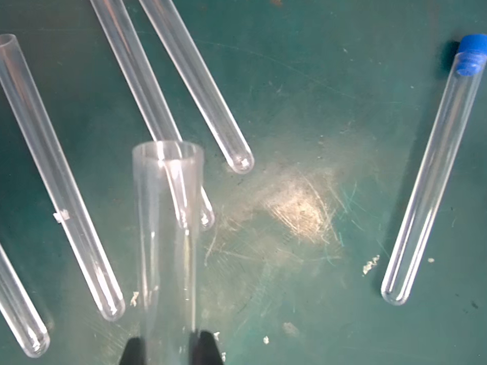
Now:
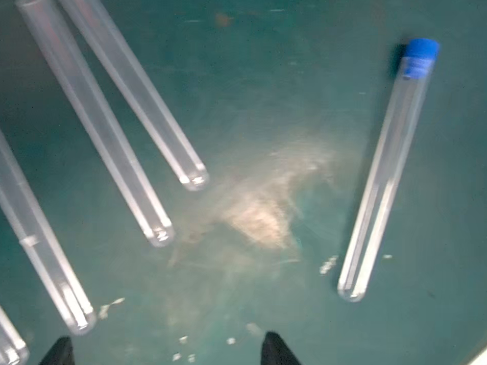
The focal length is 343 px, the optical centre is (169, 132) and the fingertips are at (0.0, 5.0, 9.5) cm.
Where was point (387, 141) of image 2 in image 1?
[436, 138]
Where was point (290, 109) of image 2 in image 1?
[340, 97]
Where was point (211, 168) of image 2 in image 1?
[256, 152]
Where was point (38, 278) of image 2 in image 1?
[70, 257]
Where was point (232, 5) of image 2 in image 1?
out of view
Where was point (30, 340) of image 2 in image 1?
[52, 325]
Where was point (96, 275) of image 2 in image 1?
[127, 259]
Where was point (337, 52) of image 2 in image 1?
[389, 43]
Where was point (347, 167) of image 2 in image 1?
[394, 163]
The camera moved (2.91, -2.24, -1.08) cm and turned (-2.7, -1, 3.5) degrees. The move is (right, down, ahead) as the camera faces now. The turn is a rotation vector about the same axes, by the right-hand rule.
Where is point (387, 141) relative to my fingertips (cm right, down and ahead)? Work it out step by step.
Match in image 1: (436, 138)
Lens distortion: small
Corrected for the turn = (436, 138) rotated by (2.7, 1, -3.5) degrees = (446, 105)
Disparity in x = 446 - 387 = 59 px
Pixels from centre = 446 - 169 = 277 px
Depth = (focal length * move right - pixels from centre * move ahead) / disparity = (343 * 2.91 - 277 * (-1.08)) / 59 = (998.13 - (-299.16)) / 59 = 1297.29 / 59 = 22.0 cm
Right of the camera = (x - centre x) * depth / focal length = (387 - 169) * 22.0 / 343 = 14.0 cm
Down from the camera = (y - centre y) * depth / focal length = (141 - 132) * 22.0 / 343 = 0.6 cm
Offset = (right, down, depth) - fingertips = (14.0, 0.6, 22.0) - (0.0, 5.0, 9.5) = (14.0, -4.4, 12.5) cm
Is that point where the fingertips would close? no
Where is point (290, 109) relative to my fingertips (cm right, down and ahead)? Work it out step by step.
Match in image 1: (340, 97)
Lens distortion: small
Corrected for the turn = (340, 97) rotated by (2.7, 1, -3.5) degrees = (346, 69)
Disparity in x = 346 - 290 = 56 px
Pixels from centre = 346 - 169 = 177 px
Depth = (focal length * move right - pixels from centre * move ahead) / disparity = (343 * 2.91 - 177 * (-1.08)) / 56 = (998.13 - (-191.16)) / 56 = 1189.29 / 56 = 21.2 cm
Right of the camera = (x - centre x) * depth / focal length = (290 - 169) * 21.2 / 343 = 7.5 cm
Down from the camera = (y - centre y) * depth / focal length = (109 - 132) * 21.2 / 343 = -1.4 cm
Offset = (right, down, depth) - fingertips = (7.5, -1.4, 21.2) - (0.0, 5.0, 9.5) = (7.5, -6.4, 11.7) cm
Is that point where the fingertips would close? no
